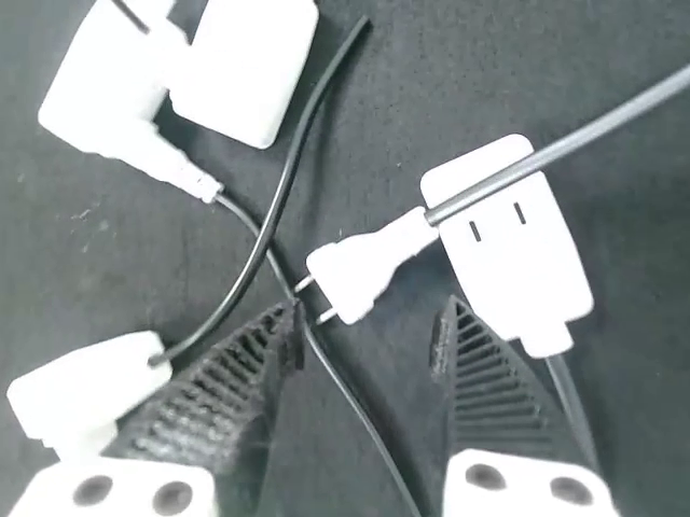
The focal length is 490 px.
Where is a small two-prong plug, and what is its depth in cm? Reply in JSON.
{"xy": [358, 275], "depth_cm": 14.1}
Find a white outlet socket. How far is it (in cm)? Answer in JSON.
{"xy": [507, 242], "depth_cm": 12.8}
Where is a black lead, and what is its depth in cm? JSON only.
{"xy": [271, 231], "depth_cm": 16.0}
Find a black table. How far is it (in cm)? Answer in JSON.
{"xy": [539, 65], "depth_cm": 14.0}
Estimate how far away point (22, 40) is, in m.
0.193
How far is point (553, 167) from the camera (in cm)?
14.1
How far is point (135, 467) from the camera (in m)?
0.077
